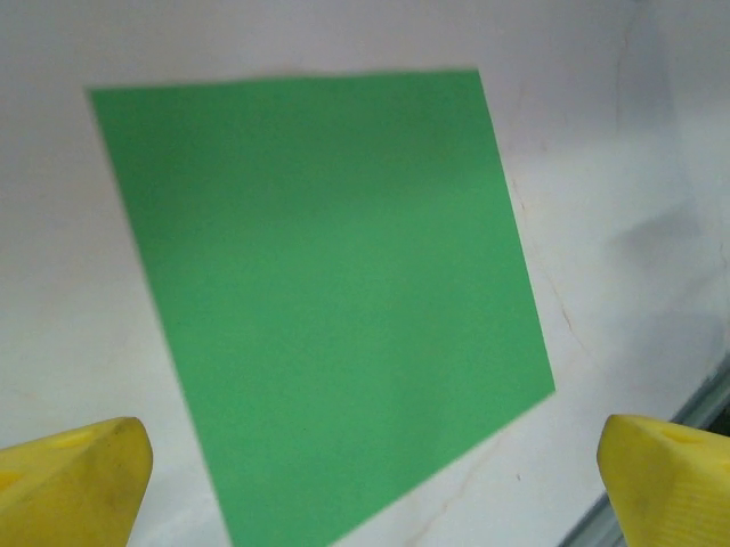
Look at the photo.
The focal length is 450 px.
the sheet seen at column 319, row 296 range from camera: 19.3 centimeters
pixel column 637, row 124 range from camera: 34.3 centimeters
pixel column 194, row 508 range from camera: 16.2 centimeters
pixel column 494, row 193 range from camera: 25.4 centimeters
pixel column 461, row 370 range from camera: 23.3 centimeters
